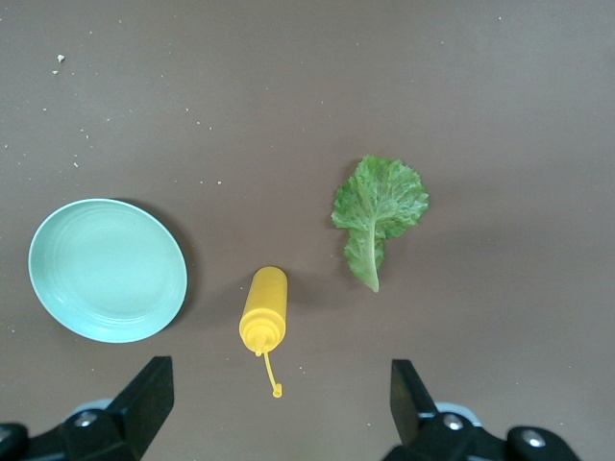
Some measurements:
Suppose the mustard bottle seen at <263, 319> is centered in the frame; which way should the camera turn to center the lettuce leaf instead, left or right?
right
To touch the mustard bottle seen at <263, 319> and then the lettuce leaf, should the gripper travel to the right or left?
right
